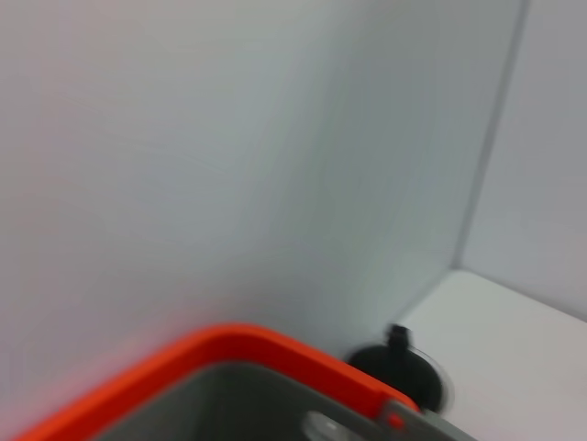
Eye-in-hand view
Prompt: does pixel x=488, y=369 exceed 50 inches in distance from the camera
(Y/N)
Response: N.

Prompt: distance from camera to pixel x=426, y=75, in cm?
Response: 51.1 centimetres.

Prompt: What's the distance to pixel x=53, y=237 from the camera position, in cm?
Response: 25.6 centimetres.

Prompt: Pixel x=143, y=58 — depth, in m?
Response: 0.259 metres.

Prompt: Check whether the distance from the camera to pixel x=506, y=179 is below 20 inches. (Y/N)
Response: N.

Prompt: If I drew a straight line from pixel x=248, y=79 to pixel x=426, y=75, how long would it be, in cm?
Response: 24.7 centimetres.

